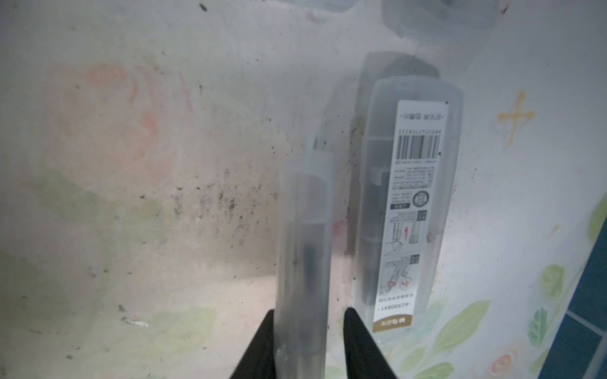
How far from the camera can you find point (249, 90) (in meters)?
0.089

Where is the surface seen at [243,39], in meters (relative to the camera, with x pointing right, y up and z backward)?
(-0.025, 0.057, -0.084)

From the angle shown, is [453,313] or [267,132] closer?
[267,132]

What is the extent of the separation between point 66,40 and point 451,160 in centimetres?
17.4

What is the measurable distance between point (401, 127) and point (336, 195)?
4.2 cm

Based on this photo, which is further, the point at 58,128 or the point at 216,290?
the point at 216,290

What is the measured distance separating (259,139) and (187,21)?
0.046 m

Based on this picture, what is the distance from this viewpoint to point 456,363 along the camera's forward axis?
0.571 ft

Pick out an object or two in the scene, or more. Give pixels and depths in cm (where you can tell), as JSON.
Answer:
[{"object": "clear compass set case", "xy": [303, 262]}, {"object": "labelled case", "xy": [410, 203], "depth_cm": 9.9}]

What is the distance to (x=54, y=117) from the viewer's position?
0.256 feet

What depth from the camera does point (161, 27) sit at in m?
0.077

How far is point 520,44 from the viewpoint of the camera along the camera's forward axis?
110 millimetres

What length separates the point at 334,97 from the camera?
0.318 feet

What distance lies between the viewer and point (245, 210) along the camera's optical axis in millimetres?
102

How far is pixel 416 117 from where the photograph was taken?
89 mm

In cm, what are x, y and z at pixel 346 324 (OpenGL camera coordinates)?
(1.7, -4.9, -8.7)

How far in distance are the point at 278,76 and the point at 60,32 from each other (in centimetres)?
7.4

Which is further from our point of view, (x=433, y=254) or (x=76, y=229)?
(x=433, y=254)
